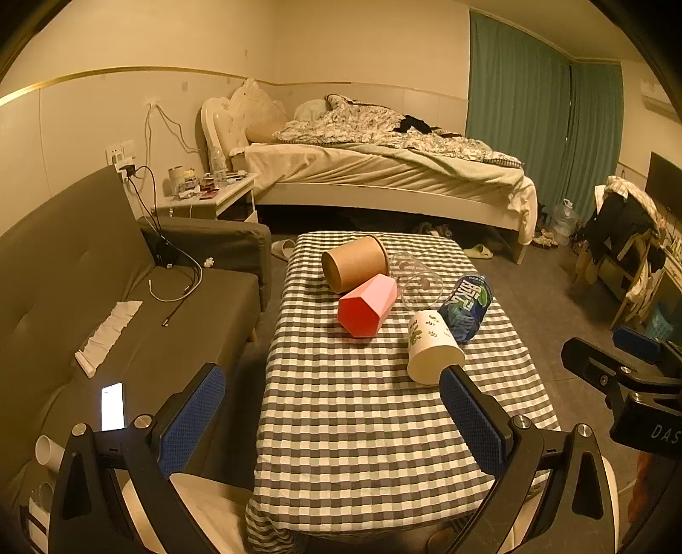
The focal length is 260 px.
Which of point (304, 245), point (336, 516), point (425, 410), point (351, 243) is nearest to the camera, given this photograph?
point (336, 516)

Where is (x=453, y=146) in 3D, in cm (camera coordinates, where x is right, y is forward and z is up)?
(75.0, 130.3, 89.4)

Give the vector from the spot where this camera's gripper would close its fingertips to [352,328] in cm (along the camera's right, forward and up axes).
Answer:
(3.0, 23.3, -1.7)

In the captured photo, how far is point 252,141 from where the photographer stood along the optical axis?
5.010 ft

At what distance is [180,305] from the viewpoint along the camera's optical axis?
0.705m

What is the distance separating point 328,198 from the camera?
56.98 inches

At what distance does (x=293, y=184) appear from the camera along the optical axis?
141.1cm

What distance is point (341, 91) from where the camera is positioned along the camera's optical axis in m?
2.173

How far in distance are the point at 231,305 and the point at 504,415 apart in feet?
2.438

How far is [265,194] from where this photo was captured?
145.9 cm

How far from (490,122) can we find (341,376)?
3280mm

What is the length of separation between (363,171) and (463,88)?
2061 mm

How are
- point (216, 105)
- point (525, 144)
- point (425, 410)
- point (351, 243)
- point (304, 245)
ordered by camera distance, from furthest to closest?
point (525, 144) > point (216, 105) > point (304, 245) > point (351, 243) > point (425, 410)

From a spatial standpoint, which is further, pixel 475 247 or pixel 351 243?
pixel 475 247

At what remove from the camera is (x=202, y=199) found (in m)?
0.986

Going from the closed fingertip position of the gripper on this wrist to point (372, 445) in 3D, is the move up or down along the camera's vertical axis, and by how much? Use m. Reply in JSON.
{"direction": "down", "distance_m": 0.130}

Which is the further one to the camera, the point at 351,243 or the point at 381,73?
the point at 381,73

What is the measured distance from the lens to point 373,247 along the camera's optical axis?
416 millimetres

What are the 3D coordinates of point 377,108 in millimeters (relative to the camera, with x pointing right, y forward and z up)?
(368, 1676, 1442)

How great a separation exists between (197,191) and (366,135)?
1009mm

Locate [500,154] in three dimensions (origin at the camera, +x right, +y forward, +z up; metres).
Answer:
(1.041, 1.202, 0.844)

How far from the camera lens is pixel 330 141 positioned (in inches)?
52.55

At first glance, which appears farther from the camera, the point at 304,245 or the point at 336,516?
the point at 304,245

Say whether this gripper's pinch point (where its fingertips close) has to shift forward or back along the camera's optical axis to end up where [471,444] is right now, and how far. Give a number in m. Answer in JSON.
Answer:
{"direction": "back", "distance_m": 0.059}

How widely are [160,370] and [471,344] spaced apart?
66.7cm

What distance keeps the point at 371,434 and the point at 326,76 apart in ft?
9.939

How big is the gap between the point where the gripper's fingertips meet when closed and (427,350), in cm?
18.5
